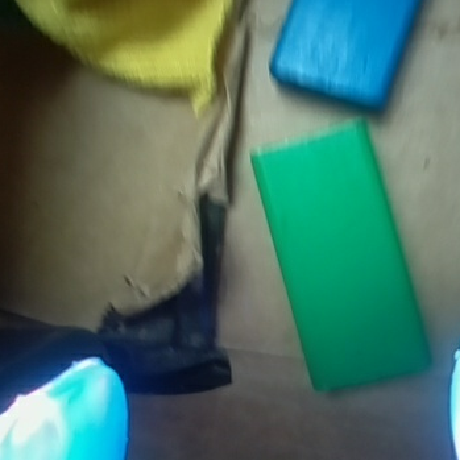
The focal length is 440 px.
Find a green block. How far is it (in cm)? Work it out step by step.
Location: (322, 187)
Edges: (308, 139), (375, 380)
Size in the image = sqrt((375 - 308)^2 + (380 - 139)^2) = 250 px
True size: about 6.0 cm
Depth = focal length * true size / size in the image = 440 * 6.0 / 250 = 10.6 cm
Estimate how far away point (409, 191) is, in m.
0.11
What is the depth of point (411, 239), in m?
0.11
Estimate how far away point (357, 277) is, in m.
0.10
